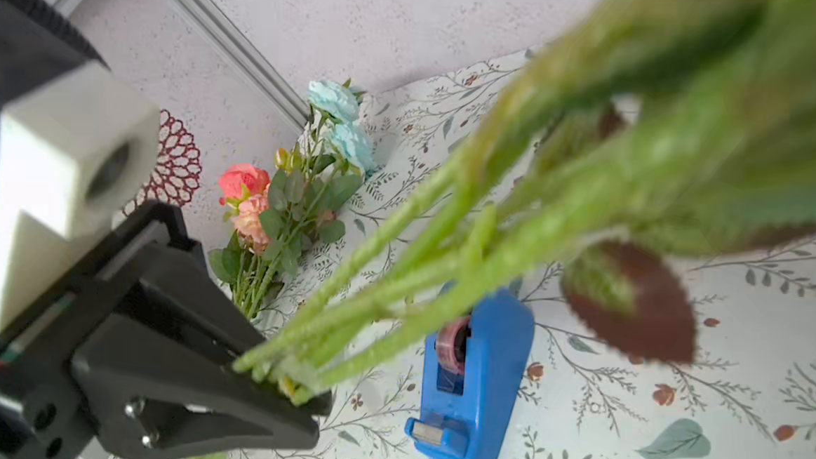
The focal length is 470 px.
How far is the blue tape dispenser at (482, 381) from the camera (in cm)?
31.7
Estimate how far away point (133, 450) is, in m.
0.175
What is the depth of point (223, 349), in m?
0.170
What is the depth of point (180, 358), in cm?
15.4
